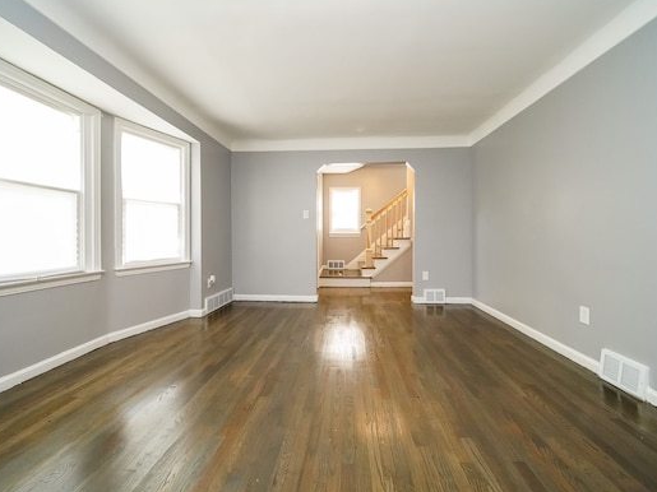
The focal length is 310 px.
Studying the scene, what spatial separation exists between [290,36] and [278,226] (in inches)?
122

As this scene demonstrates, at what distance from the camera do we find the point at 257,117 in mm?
4011

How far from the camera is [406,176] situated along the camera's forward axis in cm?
810

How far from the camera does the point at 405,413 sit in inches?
73.2

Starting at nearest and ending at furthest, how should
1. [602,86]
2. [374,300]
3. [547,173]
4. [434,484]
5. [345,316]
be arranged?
[434,484] < [602,86] < [547,173] < [345,316] < [374,300]

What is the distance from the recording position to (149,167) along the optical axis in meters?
3.57

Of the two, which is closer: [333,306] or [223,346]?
[223,346]

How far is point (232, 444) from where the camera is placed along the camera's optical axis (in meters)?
1.59

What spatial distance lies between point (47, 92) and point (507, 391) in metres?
4.06

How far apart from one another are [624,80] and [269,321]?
153 inches

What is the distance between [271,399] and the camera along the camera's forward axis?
6.65 feet

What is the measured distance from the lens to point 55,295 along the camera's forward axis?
253 cm

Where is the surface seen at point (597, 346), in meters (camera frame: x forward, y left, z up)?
(2.37, -2.03, -0.75)

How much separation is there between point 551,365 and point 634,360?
1.86ft

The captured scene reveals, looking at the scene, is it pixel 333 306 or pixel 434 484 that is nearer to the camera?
pixel 434 484

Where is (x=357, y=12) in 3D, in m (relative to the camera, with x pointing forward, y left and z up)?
(2.04, -0.20, 1.58)

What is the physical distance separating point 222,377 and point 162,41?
8.66 ft

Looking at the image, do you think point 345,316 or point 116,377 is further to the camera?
point 345,316

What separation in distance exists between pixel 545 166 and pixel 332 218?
5.61m

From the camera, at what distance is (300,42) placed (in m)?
2.38

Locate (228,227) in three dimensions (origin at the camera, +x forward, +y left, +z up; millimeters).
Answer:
(5043, 1615, 312)

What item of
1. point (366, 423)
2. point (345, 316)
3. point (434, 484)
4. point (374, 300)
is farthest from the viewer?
point (374, 300)

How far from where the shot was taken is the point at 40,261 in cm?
247
